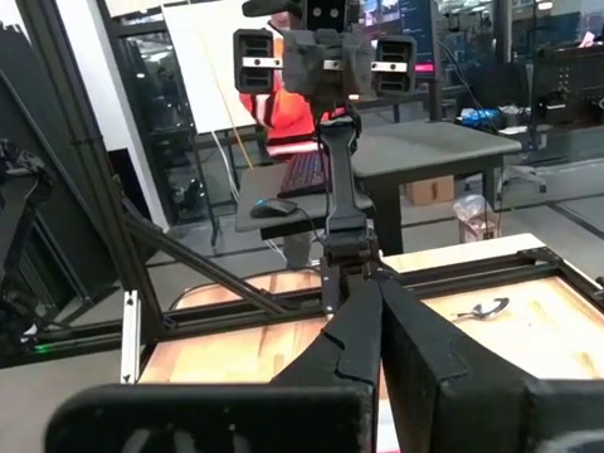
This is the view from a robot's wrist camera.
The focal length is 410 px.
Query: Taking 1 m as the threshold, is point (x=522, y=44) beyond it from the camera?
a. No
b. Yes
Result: b
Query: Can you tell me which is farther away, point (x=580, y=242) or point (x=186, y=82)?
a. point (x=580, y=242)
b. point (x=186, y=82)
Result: b
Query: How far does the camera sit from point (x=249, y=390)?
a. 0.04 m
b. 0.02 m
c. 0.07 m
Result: a
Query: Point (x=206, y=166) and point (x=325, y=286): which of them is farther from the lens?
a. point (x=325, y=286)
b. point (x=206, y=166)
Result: b
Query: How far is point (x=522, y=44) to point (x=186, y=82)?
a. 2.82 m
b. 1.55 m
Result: a
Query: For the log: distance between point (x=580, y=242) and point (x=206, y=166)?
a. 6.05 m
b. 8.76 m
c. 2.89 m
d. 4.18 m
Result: c
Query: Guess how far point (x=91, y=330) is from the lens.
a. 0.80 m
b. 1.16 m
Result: a
